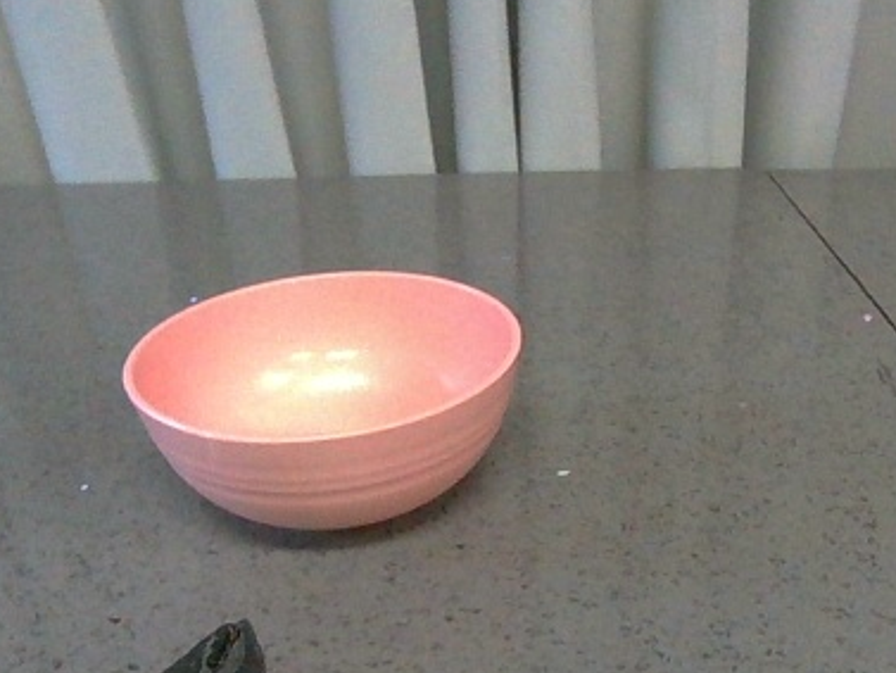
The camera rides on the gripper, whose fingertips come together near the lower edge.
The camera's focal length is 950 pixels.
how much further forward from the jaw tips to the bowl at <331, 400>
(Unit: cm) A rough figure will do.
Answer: 27 centimetres.
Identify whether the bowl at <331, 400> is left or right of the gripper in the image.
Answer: Left.
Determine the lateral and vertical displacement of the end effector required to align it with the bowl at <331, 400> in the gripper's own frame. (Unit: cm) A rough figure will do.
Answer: Left 10 centimetres, down 12 centimetres.
